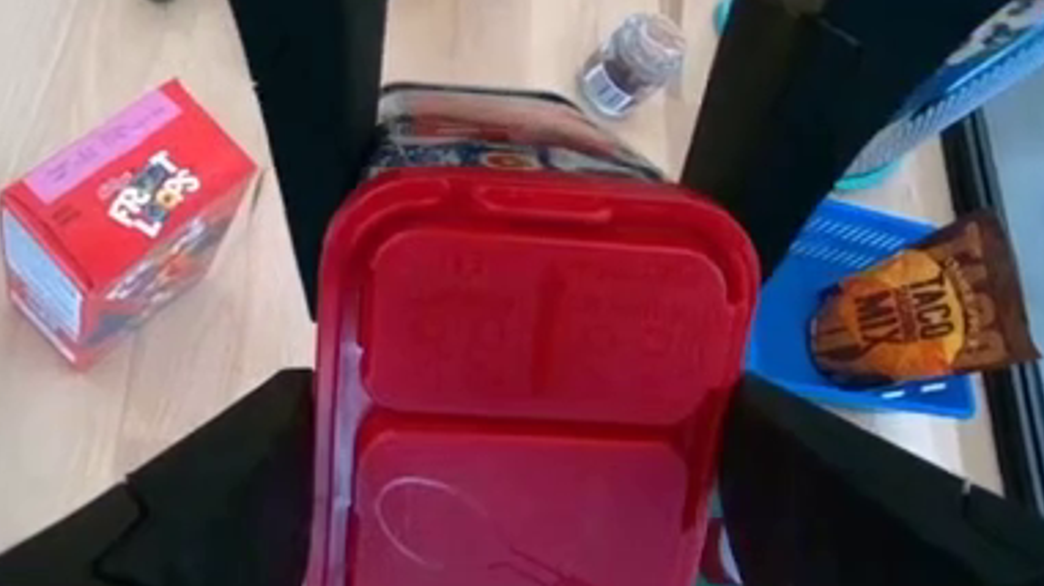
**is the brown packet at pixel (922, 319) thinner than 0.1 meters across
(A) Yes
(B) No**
A

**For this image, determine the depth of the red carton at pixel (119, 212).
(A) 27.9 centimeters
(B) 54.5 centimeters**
A

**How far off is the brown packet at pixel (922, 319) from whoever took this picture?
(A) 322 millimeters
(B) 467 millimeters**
B

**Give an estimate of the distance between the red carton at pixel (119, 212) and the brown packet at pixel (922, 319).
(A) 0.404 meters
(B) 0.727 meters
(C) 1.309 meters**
A

